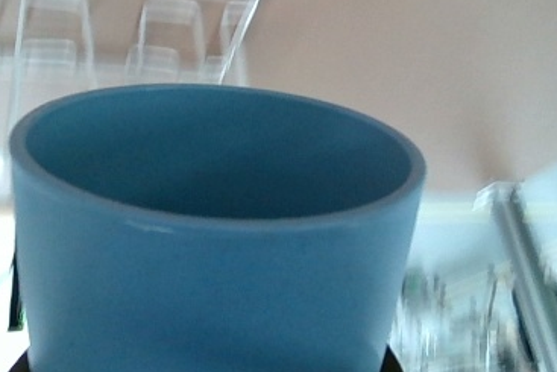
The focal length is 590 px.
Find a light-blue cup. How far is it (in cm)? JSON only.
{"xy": [213, 234], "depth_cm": 8.2}
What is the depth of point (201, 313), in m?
0.087
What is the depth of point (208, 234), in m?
0.082
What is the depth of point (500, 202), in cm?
96.0
